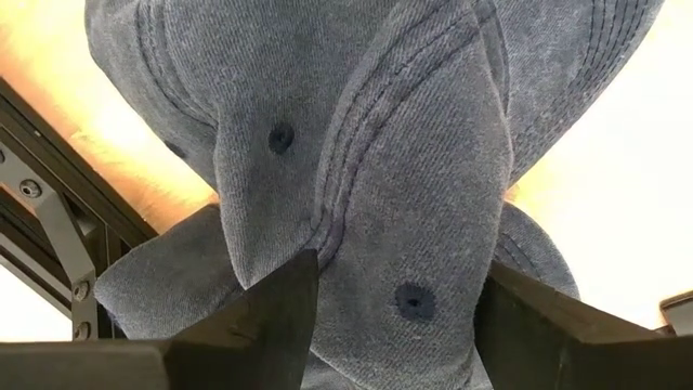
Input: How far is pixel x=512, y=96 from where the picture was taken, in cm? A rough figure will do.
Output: 12 cm
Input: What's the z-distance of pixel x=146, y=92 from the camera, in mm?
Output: 132 mm
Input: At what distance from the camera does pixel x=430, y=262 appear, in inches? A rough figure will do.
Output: 3 in
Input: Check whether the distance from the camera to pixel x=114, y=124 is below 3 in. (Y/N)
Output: N
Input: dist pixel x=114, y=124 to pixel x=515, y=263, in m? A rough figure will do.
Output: 0.21 m
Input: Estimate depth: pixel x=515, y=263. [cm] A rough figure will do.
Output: 16 cm
